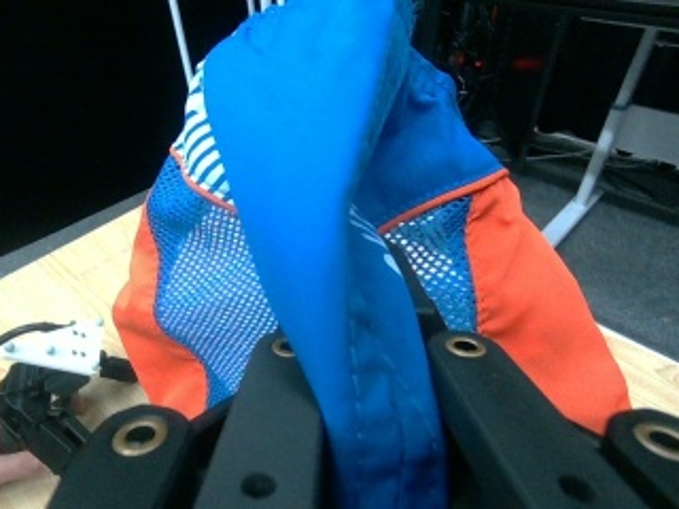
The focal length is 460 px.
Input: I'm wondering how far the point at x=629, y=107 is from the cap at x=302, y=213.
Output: approx. 1732 millimeters
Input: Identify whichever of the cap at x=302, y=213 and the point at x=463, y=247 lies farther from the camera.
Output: the point at x=463, y=247
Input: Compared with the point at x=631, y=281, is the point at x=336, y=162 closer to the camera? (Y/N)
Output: Y
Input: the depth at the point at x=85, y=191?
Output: approx. 1487 millimeters
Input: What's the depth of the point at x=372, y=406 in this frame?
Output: approx. 66 millimeters
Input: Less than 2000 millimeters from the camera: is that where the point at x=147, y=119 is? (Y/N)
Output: Y
